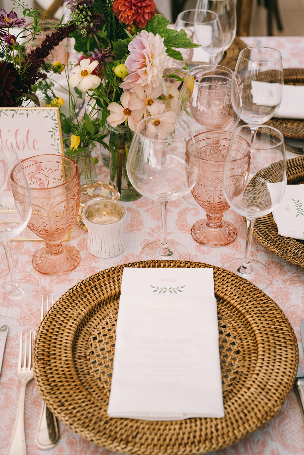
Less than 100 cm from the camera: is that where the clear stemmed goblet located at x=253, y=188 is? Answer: Yep.
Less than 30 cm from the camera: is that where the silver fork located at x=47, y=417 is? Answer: Nope.
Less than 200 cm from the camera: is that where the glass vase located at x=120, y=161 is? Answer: Yep.
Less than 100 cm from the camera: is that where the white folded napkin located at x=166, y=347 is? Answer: Yep.
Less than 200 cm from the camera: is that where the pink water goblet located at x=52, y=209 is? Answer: Yep.
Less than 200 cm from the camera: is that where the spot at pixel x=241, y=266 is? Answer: Yep.
